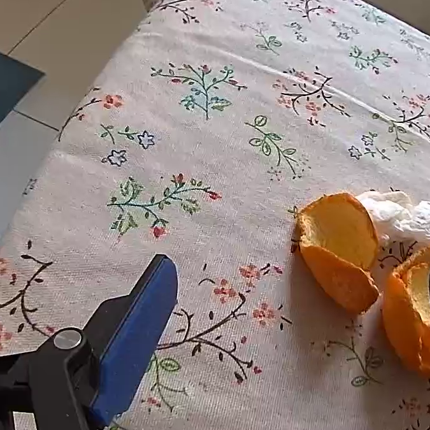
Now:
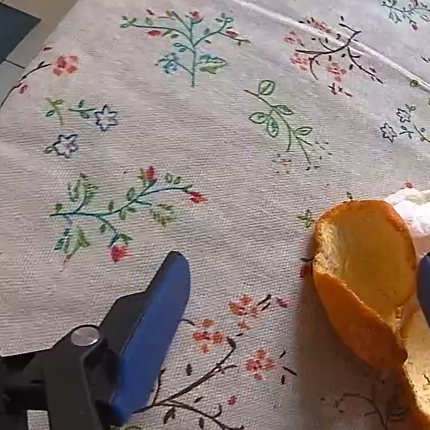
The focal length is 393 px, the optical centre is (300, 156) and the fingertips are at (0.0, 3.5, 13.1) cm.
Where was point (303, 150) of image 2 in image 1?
[289, 164]
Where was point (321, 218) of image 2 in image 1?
[303, 211]
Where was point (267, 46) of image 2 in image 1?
[259, 91]
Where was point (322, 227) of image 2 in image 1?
[304, 217]
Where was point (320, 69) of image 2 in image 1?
[300, 107]
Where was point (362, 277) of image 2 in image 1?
[335, 245]
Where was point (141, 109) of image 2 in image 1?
[170, 134]
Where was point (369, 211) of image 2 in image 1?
[340, 202]
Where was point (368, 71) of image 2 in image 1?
[338, 108]
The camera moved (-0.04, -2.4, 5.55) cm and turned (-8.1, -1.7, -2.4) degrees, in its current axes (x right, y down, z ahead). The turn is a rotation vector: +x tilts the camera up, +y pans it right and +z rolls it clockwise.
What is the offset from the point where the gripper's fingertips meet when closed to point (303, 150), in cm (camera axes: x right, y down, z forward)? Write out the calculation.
Match in image 1: (289, 164)
Lens distortion: small
Corrected for the turn = (289, 164) rotated by (8.1, 1.7, 2.4) degrees = (301, 108)
Disparity in y = 108 - 150 = -42 px
Pixels from centre = 108 - 156 = -48 px
Depth = (focal length · move down - pixels from centre · move ahead) / disparity = (393 · (-2.4) - (-48) · 5.55) / (-42) = (-943.2 - (-266.4)) / (-42) = -676.8 / (-42) = 16.1 cm
Right of the camera = (x - centre x) · depth / focal length = (303 - 300) · 16.1 / 393 = 0.1 cm
Down from the camera = (y - centre y) · depth / focal length = (150 - 156) · 16.1 / 393 = -0.2 cm
Offset = (right, down, depth) - fingertips = (0.1, -0.2, 16.1) - (0.0, 3.5, 13.1) = (0.1, -3.7, 3.0) cm
Between the fingers? no
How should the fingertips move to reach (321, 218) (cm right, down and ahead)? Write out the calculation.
Match in image 1: (303, 211)
Lens distortion: small
Corrected for the turn = (303, 211) rotated by (8.1, 1.7, 2.4) degrees = (313, 155)
Disparity in y = 155 - 218 = -63 px
Pixels from centre = 155 - 156 = -1 px
Depth = (focal length · move down - pixels from centre · move ahead) / disparity = (393 · (-2.4) - (-1) · 5.55) / (-63) = (-943.2 - (-5.55)) / (-63) = -937.65 / (-63) = 14.9 cm
Right of the camera = (x - centre x) · depth / focal length = (321 - 300) · 14.9 / 393 = 0.8 cm
Down from the camera = (y - centre y) · depth / focal length = (218 - 156) · 14.9 / 393 = 2.4 cm
Offset = (right, down, depth) - fingertips = (0.8, 2.4, 14.9) - (0.0, 3.5, 13.1) = (0.8, -1.1, 1.8) cm
Between the fingers? no
